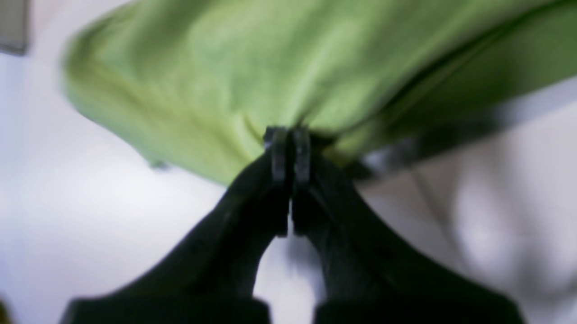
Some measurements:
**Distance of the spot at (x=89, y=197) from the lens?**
211 mm.

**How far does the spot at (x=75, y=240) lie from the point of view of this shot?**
215 mm.

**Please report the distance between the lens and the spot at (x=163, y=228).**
181 mm.

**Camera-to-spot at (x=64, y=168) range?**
226 mm.

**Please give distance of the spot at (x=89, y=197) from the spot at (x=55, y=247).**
67 mm.

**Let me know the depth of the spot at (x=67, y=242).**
219 mm.

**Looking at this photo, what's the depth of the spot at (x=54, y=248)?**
225 mm.

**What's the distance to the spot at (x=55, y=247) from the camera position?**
224 mm.

